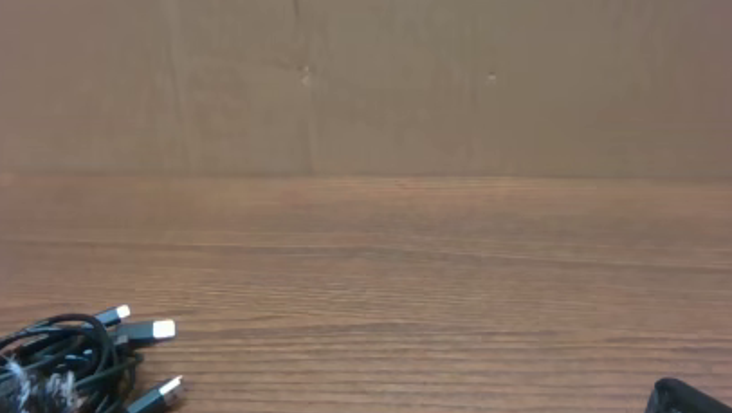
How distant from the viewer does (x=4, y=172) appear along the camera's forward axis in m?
0.73

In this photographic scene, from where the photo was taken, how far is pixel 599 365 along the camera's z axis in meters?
0.36

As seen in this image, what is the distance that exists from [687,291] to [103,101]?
2.021ft

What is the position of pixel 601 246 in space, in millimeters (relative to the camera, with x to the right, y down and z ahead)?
(196, 33, 489)

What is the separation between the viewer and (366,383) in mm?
362

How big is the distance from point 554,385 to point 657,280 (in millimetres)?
147

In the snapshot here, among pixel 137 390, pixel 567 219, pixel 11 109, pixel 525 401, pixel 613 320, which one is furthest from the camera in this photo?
pixel 11 109

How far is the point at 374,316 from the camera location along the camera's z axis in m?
0.42

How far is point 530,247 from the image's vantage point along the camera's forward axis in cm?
49.3

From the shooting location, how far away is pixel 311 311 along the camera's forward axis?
0.43m

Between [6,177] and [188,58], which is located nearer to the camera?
[188,58]

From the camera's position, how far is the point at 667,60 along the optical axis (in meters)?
0.55

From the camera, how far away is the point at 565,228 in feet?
1.70

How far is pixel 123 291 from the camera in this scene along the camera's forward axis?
0.47m

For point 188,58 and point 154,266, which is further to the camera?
point 188,58

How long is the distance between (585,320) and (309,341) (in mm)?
189

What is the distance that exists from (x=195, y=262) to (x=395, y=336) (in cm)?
20.0

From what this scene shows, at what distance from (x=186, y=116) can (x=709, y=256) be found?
1.747 feet

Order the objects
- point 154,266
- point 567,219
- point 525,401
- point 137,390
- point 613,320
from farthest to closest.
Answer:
point 567,219 → point 154,266 → point 613,320 → point 137,390 → point 525,401

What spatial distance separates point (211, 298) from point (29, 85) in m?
0.41

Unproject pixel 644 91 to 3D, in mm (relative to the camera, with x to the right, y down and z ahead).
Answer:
(270, -112, 564)

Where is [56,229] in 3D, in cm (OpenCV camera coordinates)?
(-30.6, 2.3, 57.4)
